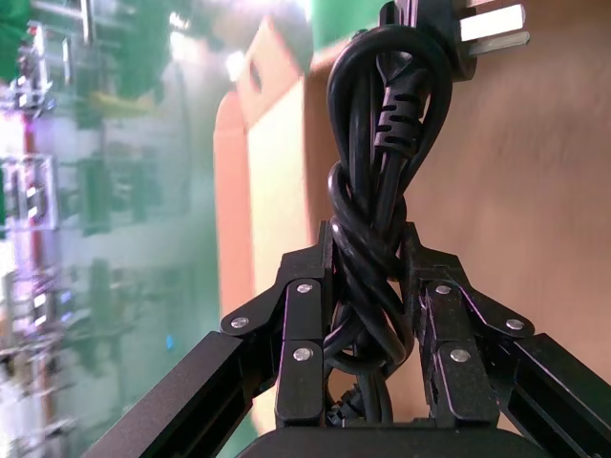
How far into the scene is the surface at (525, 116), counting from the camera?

19.4 centimeters.

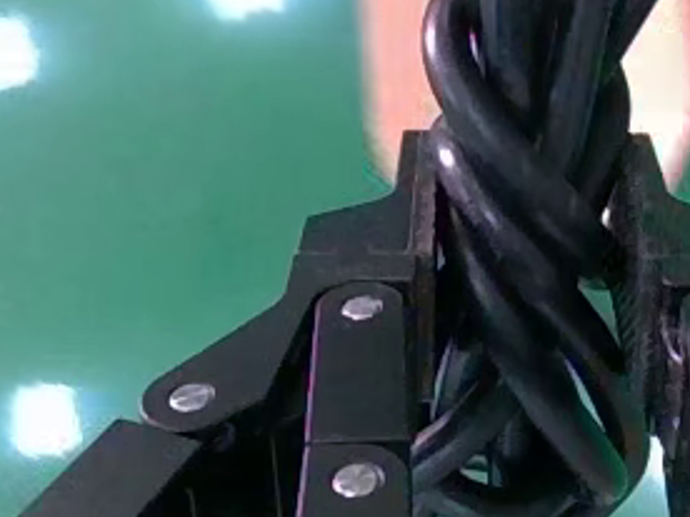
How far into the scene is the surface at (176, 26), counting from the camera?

72.0 centimeters.

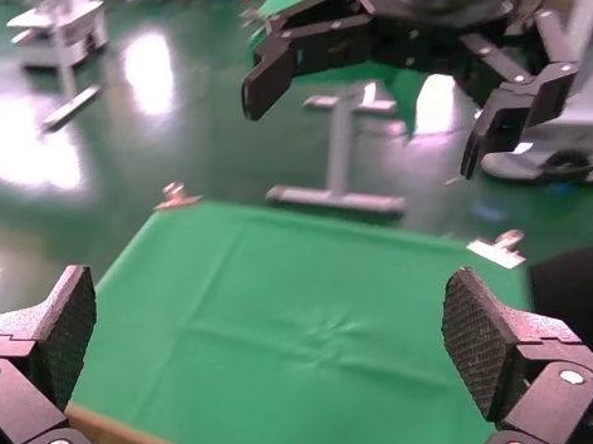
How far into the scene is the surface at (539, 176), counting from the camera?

248.8 centimeters.

